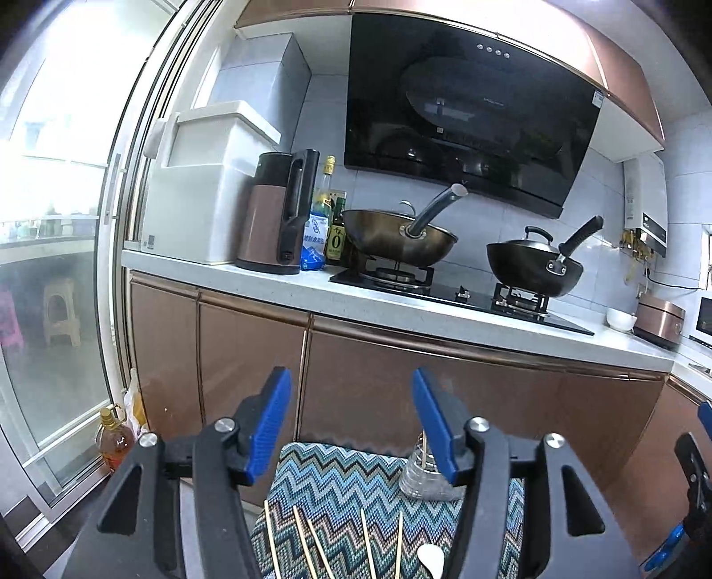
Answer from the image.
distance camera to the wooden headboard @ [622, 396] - Not in this picture
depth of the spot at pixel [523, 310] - 0.671 meters
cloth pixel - [338, 481]
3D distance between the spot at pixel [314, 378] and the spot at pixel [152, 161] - 0.884 meters
